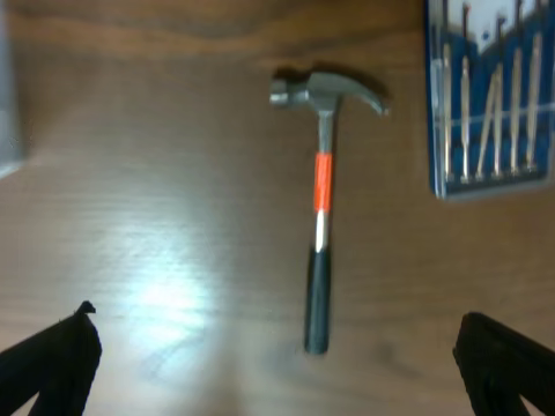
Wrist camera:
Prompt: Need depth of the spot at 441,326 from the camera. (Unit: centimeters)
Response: 26.5cm

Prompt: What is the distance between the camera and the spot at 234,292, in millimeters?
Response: 251mm

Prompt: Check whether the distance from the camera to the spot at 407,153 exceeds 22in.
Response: no

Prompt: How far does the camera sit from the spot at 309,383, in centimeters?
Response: 27.6cm

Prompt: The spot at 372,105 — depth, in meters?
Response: 0.210m

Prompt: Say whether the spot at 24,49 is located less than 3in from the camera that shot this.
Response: no

